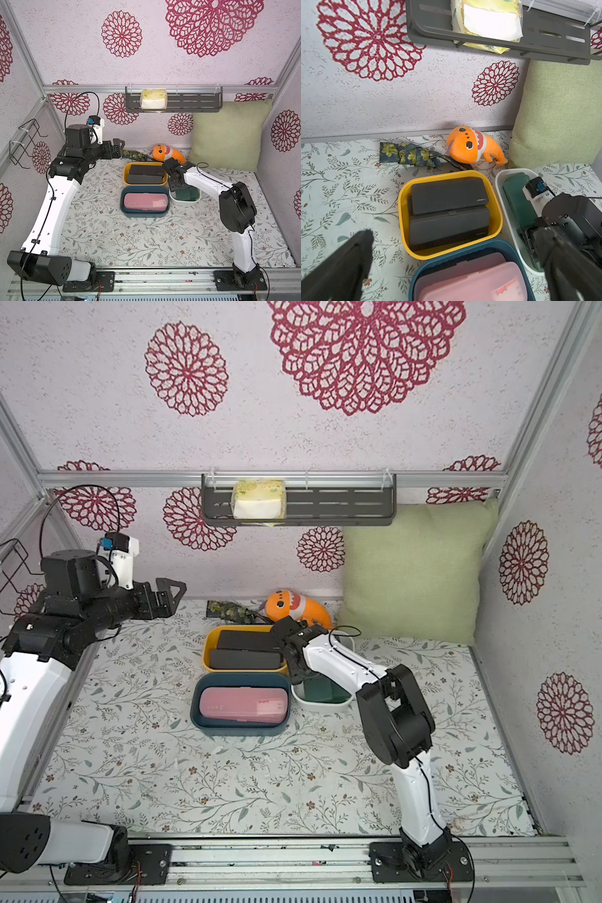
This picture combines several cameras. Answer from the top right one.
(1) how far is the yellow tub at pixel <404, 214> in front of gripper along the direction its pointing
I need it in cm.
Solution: 22.3 cm
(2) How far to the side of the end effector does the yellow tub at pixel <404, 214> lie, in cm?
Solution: 12.2 cm left
